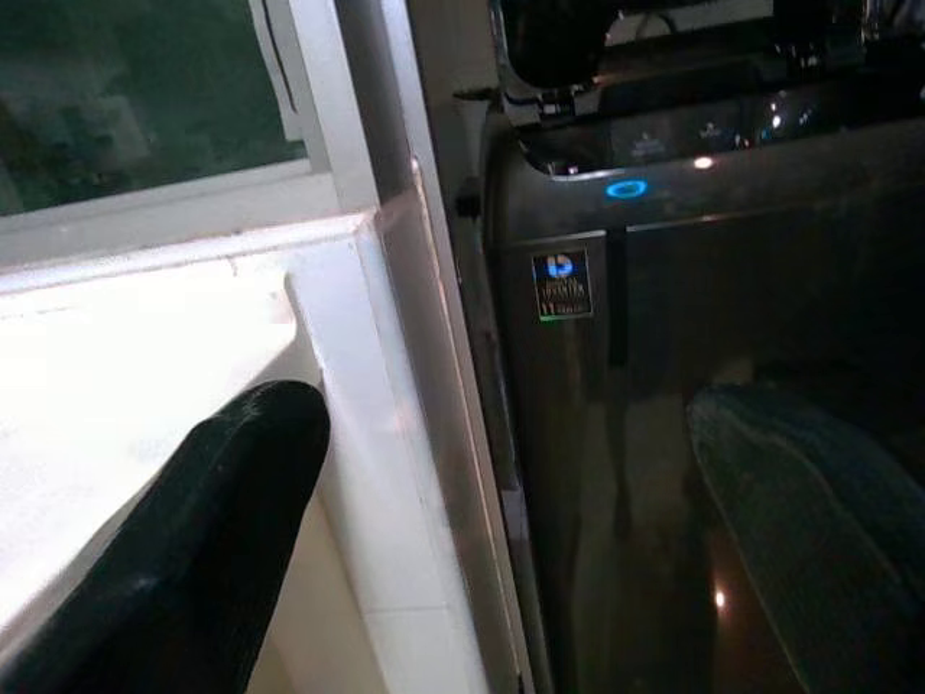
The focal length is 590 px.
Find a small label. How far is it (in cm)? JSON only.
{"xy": [560, 273], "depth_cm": 46.3}
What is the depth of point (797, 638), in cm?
7.4
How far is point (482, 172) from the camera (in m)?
0.468
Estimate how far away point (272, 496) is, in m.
0.079
